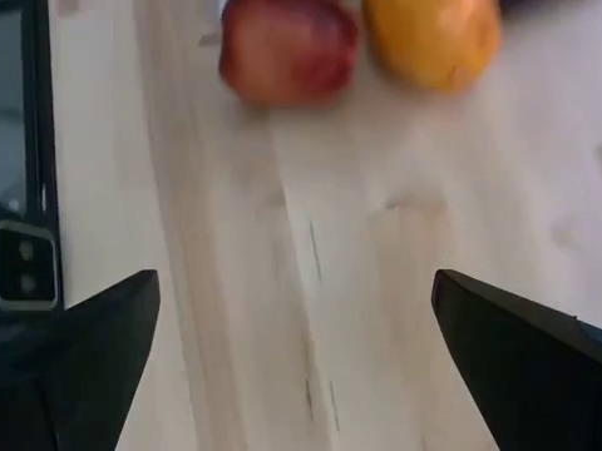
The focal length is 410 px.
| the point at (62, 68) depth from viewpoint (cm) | 26.4 |
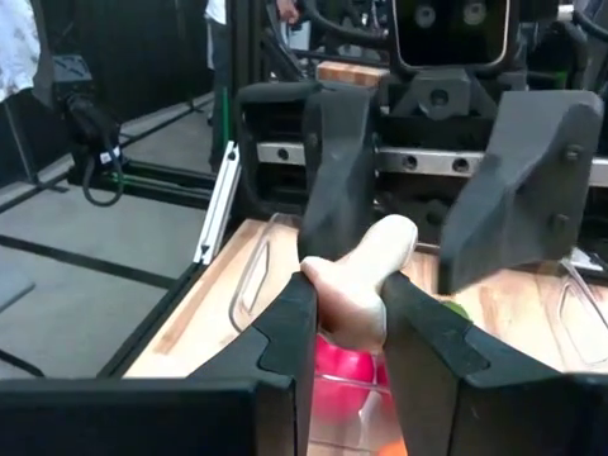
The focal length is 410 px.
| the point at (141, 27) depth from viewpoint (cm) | 303.9 |
